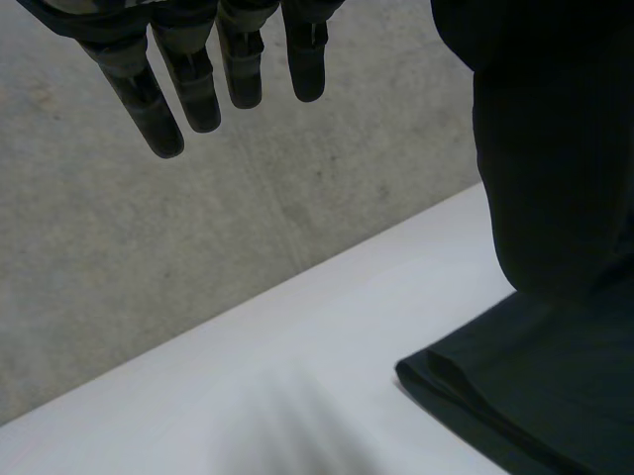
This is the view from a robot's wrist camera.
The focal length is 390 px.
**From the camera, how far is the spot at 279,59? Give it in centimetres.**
66.3 cm.

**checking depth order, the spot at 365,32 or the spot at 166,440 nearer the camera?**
The spot at 166,440.

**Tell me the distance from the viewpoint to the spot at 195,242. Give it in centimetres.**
64.5 cm.

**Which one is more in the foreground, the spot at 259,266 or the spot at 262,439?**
The spot at 262,439.

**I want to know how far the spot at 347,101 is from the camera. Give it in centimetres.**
71.5 cm.

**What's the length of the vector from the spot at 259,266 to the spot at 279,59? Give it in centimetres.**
35.9 cm.

